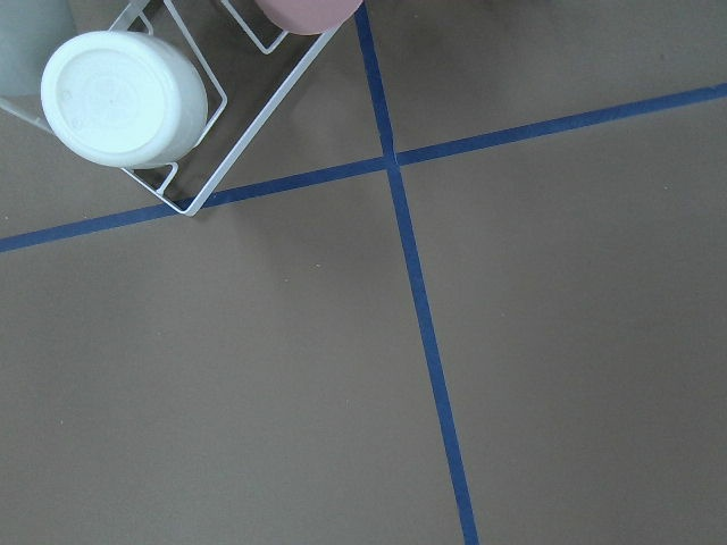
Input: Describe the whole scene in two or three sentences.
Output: The view looks down on a grey-brown surface crossed by two dark blue lines. In the upper left, partly out of frame, a white wire rack holds a white rounded item, with a pink item and a pale grey-green one also partly visible. The rest of the surface is mostly empty.
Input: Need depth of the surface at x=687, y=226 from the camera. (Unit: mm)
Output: 373 mm.
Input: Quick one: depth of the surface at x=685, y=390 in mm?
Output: 370 mm.
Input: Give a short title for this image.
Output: Dish rack on a blue-lined surface
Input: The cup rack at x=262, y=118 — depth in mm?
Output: 384 mm.
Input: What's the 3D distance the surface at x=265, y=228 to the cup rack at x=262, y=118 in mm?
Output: 80 mm.
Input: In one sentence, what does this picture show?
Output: A white wire rack holding a few rounded items, including a white one and a pink one, sits at the upper left of a grey surface marked with crossing blue lines.
